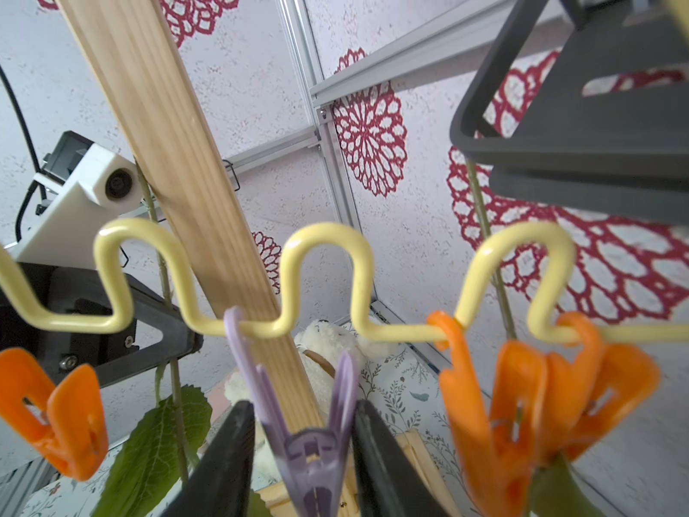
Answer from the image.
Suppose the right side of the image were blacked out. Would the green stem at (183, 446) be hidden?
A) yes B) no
B
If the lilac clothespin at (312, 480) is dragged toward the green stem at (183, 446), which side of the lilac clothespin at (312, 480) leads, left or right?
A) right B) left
B
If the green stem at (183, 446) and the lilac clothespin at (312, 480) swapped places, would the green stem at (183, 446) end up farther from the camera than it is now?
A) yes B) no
B
